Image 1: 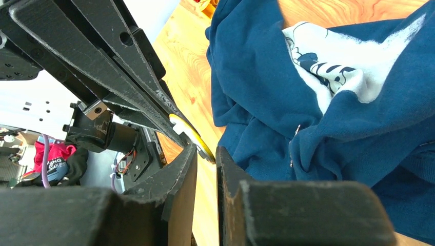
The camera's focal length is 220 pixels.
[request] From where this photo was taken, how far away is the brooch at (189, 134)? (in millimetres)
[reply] approximately 149 mm
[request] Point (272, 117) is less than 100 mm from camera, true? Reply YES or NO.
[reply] NO
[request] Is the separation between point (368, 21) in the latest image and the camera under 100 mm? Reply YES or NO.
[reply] NO
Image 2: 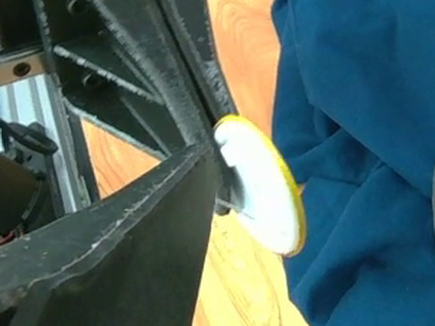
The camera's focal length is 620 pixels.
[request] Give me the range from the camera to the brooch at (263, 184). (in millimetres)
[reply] approximately 173 mm
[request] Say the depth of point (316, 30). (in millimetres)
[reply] approximately 370 mm
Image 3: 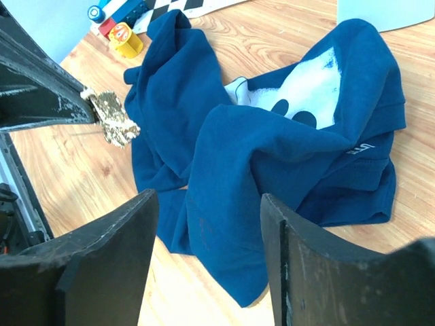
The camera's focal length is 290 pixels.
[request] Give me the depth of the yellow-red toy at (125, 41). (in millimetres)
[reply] approximately 475 mm
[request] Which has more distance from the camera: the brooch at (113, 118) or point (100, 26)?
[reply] point (100, 26)
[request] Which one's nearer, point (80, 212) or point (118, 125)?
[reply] point (118, 125)
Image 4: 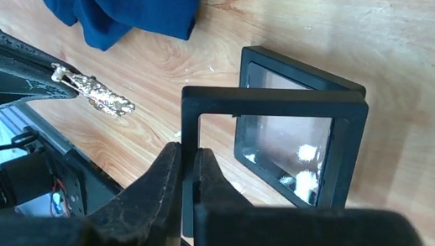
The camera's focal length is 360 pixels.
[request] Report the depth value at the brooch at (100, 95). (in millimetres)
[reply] approximately 162 mm
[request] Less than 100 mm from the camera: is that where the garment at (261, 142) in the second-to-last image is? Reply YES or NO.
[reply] NO
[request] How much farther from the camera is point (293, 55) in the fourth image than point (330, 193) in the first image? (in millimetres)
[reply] 148 mm
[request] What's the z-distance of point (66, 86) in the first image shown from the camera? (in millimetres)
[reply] approximately 160 mm
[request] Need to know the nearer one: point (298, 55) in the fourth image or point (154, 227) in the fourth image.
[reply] point (154, 227) in the fourth image
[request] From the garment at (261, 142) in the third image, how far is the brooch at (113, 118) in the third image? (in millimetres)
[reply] approximately 89 mm
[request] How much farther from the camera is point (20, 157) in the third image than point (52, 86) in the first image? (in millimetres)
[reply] 127 mm
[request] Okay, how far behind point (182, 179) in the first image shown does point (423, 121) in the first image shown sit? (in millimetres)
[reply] approximately 50 mm
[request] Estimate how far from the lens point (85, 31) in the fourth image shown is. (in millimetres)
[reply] approximately 305 mm
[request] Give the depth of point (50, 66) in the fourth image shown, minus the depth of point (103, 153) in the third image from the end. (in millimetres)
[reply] -384 mm
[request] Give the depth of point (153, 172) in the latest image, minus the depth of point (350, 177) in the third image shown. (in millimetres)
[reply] -131 mm
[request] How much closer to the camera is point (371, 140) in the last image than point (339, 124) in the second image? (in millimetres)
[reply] 202 mm
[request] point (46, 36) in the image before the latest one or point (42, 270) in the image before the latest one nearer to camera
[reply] point (42, 270) in the image before the latest one
